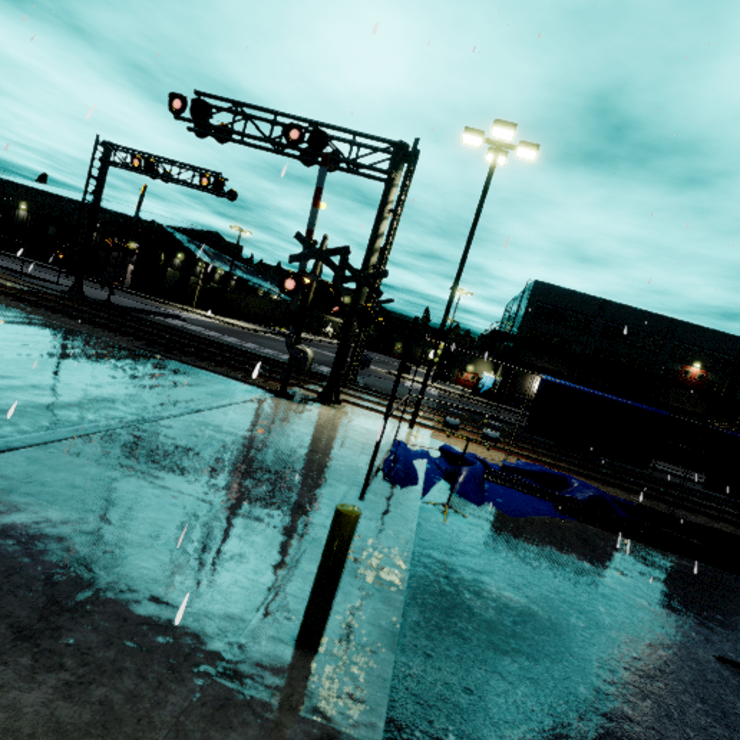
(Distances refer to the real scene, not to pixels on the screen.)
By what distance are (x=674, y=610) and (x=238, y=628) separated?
699 cm

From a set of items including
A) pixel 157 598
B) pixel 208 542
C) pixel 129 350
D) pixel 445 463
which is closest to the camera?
pixel 157 598

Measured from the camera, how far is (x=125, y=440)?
7.03 m

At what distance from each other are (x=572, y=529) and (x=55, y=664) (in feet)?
31.5

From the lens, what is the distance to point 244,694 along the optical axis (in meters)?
3.02

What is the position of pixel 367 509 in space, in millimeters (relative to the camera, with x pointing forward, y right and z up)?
(7071, -23, -2216)

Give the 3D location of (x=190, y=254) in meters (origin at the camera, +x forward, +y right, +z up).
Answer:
(59.32, -22.54, 14.25)

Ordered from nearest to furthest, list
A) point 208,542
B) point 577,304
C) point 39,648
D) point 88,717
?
point 88,717 < point 39,648 < point 208,542 < point 577,304

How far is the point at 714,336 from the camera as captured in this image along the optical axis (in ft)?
169

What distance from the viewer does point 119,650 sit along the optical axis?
10.2ft

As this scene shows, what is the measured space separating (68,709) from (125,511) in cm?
258

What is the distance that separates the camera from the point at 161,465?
6.50 meters

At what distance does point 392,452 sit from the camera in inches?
447

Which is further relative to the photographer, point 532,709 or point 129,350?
point 129,350

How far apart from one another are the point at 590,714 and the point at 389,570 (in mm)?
2370

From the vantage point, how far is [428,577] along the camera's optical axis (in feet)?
18.8

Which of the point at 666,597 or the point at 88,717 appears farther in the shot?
the point at 666,597

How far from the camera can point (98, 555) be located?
13.4 feet

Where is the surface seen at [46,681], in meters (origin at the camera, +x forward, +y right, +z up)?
(2.74, -1.96, -1.91)

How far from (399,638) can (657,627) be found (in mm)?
4327

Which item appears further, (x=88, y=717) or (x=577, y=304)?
(x=577, y=304)

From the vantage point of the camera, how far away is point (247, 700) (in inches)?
118

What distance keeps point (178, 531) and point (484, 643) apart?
3451 mm
